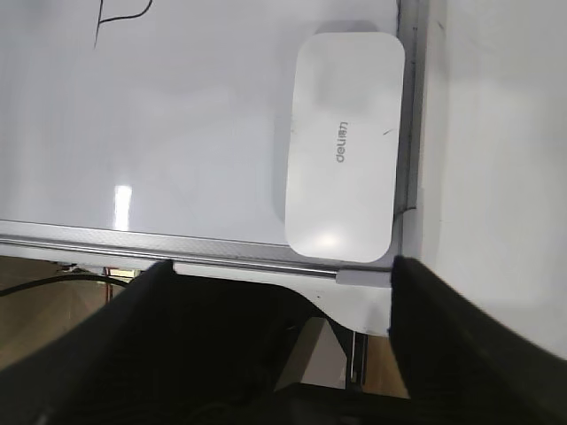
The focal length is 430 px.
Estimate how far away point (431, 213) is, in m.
0.279
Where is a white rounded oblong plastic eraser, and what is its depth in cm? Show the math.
Pixel: (349, 74)
Edge pixels: (335, 258), (352, 33)
Size in the image = √((352 - 335)² + (258 - 33)²) = 226 px
Real size ≈ 13.1 cm
Distance = focal length × real size / size in the image = 430 × 13.1 / 226 = 24.9 cm
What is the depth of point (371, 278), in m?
0.265
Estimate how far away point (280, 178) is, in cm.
28.6
